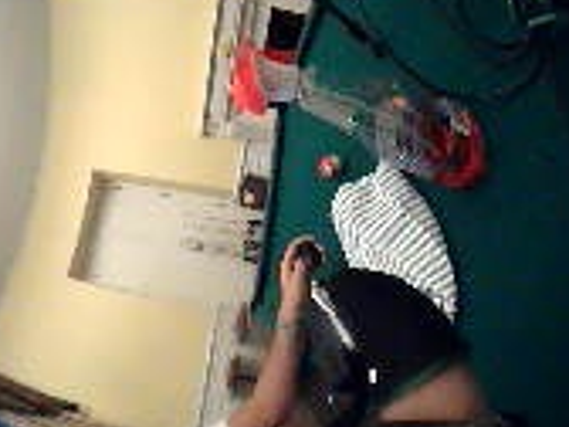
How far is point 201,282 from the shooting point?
114.24 inches

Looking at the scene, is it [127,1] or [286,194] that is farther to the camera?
[127,1]

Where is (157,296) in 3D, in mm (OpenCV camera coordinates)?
(-1459, 983, 2728)

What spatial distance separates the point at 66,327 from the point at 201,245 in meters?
1.92

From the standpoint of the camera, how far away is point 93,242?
2.77 metres

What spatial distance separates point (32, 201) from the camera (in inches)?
99.97

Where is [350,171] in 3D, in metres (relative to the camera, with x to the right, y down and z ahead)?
(0.148, -0.094, 0.587)

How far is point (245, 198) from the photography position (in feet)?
9.56

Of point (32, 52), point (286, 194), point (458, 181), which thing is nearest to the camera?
point (458, 181)

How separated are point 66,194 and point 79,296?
1446 millimetres

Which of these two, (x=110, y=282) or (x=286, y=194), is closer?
(x=286, y=194)

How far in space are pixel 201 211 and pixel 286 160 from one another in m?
2.22

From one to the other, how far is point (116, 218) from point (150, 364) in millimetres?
1895

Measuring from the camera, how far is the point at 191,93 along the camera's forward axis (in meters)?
2.74

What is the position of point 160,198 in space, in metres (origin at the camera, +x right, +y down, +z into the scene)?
(-1.590, -0.218, 3.156)

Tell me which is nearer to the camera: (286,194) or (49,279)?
(286,194)

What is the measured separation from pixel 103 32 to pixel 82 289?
3146mm

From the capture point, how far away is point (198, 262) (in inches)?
117.40

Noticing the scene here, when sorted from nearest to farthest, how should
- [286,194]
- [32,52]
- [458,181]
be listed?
[458,181] → [286,194] → [32,52]

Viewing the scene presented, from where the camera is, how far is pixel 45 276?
233.4 centimetres

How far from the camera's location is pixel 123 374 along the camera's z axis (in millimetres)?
2030

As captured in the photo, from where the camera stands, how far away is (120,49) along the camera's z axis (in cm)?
235.3

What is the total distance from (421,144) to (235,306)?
2.89 metres
